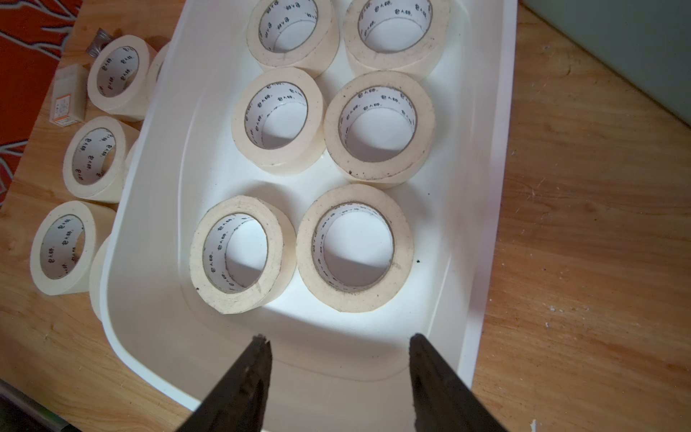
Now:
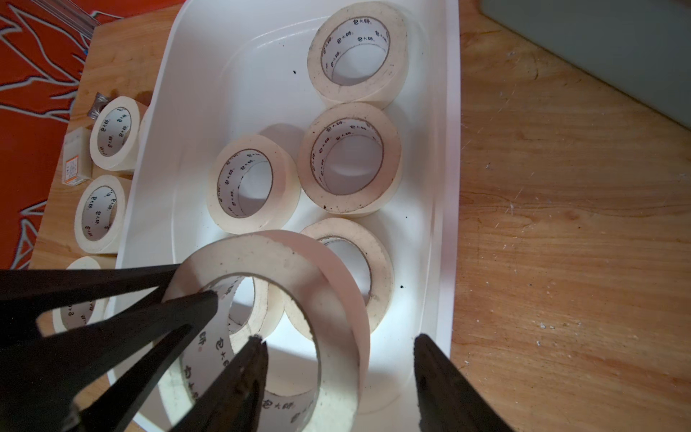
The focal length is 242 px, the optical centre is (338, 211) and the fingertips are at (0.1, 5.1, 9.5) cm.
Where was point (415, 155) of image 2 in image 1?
[443, 134]
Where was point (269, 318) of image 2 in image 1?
[281, 278]
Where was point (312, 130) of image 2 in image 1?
[342, 94]
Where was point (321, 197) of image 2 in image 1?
[347, 162]
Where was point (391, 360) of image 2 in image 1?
[400, 332]
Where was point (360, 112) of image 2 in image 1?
[395, 81]
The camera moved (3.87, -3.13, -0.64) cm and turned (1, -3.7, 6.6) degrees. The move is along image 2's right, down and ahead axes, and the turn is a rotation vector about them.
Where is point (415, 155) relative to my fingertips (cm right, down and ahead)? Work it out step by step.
Match in image 1: (443, 134)
Lens distortion: small
Corrected for the turn = (443, 134) rotated by (-1, 3.7, -6.6) degrees = (452, 124)
Shift in x = 452 - 415 = 37 px
Pixels from centre = 452 - 338 = 114 px
Depth = (focal length * move right - pixels from centre * move ahead) / shift = (242 * 3.87 - 114 * (-0.64)) / 37 = (936.54 - (-72.96)) / 37 = 1009.5 / 37 = 27.3 cm
Right of the camera ≈ 8.7 cm
Down from the camera ≈ -5.9 cm
From the fingertips = (right, down, depth) - fingertips = (8.7, -5.9, 27.3) - (0.1, 5.1, 9.5) = (8.6, -11.0, 17.8) cm
If I closed now, would that point be between the fingertips? no
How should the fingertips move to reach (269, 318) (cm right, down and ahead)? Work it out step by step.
Match in image 1: (281, 278)
Lens distortion: small
Corrected for the turn = (281, 278) rotated by (-1, 3.7, -6.6) degrees = (305, 287)
Shift in x = 305 - 269 = 36 px
Pixels from centre = 305 - 338 = -33 px
Depth = (focal length * move right - pixels from centre * move ahead) / shift = (242 * 3.87 - (-33) * (-0.64)) / 36 = (936.54 - 21.12) / 36 = 915.42 / 36 = 25.4 cm
Right of the camera ≈ -7.2 cm
Down from the camera ≈ 10.5 cm
From the fingertips = (right, down, depth) - fingertips = (-7.2, 10.5, 25.4) - (0.1, 5.1, 9.5) = (-7.3, 5.4, 15.9) cm
If I closed now, would that point be between the fingertips? no
